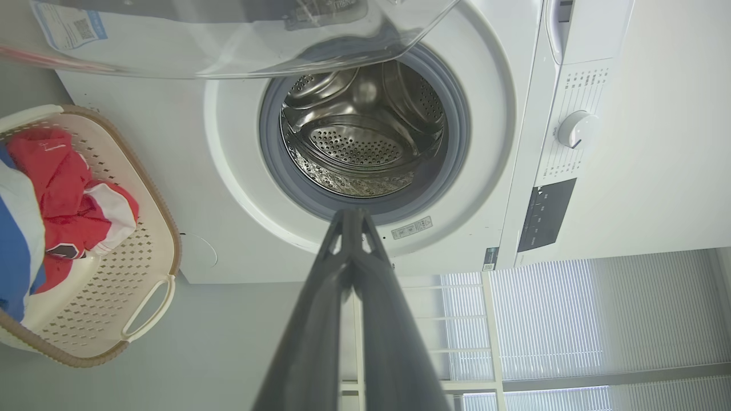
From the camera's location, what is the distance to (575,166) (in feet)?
1.570

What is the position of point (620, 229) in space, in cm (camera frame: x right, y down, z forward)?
(54.8, 6.6, 57.5)

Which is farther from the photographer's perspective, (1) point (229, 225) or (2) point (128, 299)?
(1) point (229, 225)

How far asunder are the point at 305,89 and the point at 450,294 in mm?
1767

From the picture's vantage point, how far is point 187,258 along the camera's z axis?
62.0 cm

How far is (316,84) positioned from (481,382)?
7.027 ft

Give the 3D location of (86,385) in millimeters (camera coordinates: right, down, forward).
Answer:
(-467, 317, 441)

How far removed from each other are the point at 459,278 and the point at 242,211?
1.741m

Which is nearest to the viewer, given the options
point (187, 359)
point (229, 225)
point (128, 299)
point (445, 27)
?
point (445, 27)

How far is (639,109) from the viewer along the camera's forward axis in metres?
0.429

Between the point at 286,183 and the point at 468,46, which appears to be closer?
the point at 468,46

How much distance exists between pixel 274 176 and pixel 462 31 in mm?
374

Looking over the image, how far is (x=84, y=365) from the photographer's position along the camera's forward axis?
12.27 inches

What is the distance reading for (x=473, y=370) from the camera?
1907 mm

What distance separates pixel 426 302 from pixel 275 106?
194.3 cm

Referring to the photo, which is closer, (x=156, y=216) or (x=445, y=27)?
(x=445, y=27)

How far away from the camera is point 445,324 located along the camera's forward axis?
1.992m

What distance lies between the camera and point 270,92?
43.1 cm

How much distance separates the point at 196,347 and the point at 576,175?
94.5 centimetres

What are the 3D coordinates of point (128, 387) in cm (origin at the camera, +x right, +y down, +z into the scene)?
(-45.5, 36.8, 51.7)

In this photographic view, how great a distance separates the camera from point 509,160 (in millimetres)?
456

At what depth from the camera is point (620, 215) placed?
554mm

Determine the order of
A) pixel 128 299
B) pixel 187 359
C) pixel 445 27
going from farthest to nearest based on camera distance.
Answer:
1. pixel 187 359
2. pixel 128 299
3. pixel 445 27
